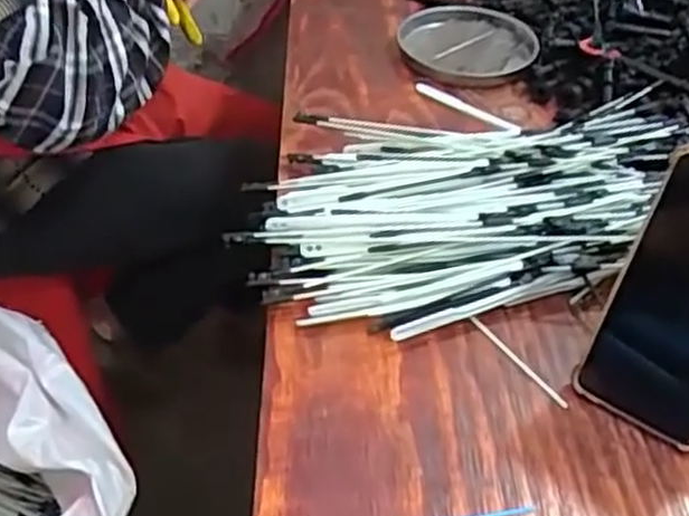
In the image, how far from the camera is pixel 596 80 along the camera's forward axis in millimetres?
761

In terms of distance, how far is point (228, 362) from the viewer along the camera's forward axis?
1.236 m

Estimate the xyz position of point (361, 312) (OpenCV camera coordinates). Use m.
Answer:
(0.010, 0.035, 0.555)

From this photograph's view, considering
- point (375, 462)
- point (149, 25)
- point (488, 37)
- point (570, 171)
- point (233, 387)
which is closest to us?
point (375, 462)

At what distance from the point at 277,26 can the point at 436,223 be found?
3.257 feet

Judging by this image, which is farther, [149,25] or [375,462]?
[149,25]

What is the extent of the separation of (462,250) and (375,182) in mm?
91

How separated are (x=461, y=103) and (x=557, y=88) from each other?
0.092 metres

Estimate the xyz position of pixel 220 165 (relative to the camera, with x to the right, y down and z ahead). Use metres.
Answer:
(-0.141, -0.105, 0.931)

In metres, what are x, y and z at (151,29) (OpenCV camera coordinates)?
(-0.178, -0.211, 0.744)

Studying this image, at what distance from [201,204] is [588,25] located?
450mm

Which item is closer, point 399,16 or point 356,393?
point 356,393

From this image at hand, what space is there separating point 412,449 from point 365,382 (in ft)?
0.171

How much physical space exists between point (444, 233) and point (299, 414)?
0.161m

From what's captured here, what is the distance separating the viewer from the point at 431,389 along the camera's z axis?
525 millimetres

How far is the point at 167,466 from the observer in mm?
1318

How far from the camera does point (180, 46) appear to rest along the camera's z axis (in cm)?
145.3

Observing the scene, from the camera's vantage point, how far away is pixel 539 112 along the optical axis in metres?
0.757

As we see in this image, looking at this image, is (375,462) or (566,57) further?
(566,57)

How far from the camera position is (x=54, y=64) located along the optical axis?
0.610 meters

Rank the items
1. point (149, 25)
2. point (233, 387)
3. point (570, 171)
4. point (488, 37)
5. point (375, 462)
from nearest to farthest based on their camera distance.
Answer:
1. point (375, 462)
2. point (570, 171)
3. point (149, 25)
4. point (488, 37)
5. point (233, 387)

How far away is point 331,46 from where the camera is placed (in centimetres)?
84.1

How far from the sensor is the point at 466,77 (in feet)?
2.580
